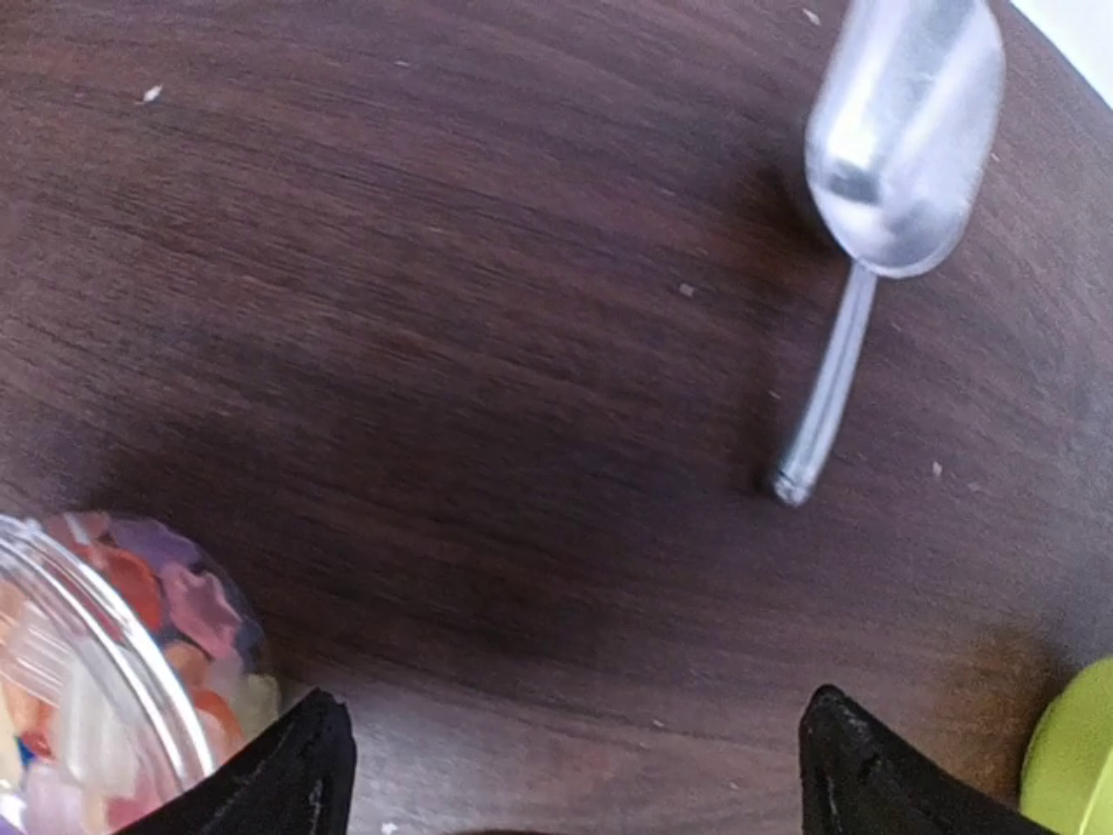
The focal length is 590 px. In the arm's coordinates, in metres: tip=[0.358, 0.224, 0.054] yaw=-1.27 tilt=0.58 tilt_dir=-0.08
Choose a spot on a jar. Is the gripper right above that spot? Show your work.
Jar: at (136, 686)
Where the gripper would land: (533, 663)
Error right in the picture ≈ -0.074 m
Error up in the picture ≈ 0.009 m, ignoring height (the point only appears below the landing spot because of the viewpoint)
Picture right, in the arm's axes = (cos(yaw), sin(yaw)) = (cos(-1.27), sin(-1.27)) = (0.296, -0.955)
Picture up, in the arm's axes = (-sin(yaw), cos(yaw)) = (0.955, 0.296)
Move = error right × picture right + error up × picture up = -0.074 × (0.296, -0.955) + 0.009 × (0.955, 0.296) = (-0.013, 0.073) m
New position = tip + move = (0.358, 0.224) + (-0.013, 0.073) = (0.345, 0.297) m
Distance to move = √((-0.013)² + 0.073²) = 0.074 m
Lined up (within 0.02 m)? 0.074 ≥ 0.02, so no
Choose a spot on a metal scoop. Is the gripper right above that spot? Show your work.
Metal scoop: at (901, 122)
Where the gripper would land: (533, 663)
Error right in the picture ≈ 0.093 m
Error up in the picture ≈ 0.134 m
Picture right, in the arm's axes = (cos(yaw), sin(yaw)) = (cos(-1.27), sin(-1.27)) = (0.296, -0.955)
Picture up, in the arm's axes = (-sin(yaw), cos(yaw)) = (0.955, 0.296)
Move = error right × picture right + error up × picture up = 0.093 × (0.296, -0.955) + 0.134 × (0.955, 0.296) = (0.155, -0.049) m
New position = tip + move = (0.358, 0.224) + (0.155, -0.049) = (0.513, 0.175) m
Distance to move = √(0.155² + (-0.049)²) = 0.163 m
Lined up (within 0.02 m)? 0.163 ≥ 0.02, so no
